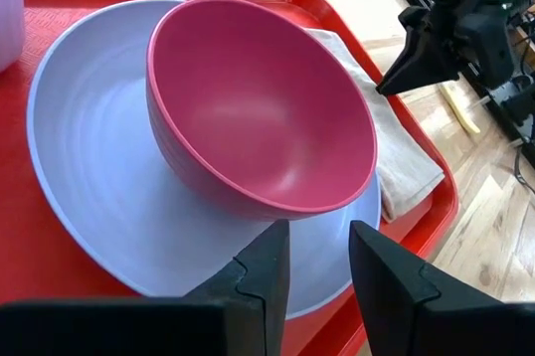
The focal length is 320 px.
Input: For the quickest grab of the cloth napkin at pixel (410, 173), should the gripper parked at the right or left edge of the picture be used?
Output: right
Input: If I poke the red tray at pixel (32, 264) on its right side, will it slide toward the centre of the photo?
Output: no
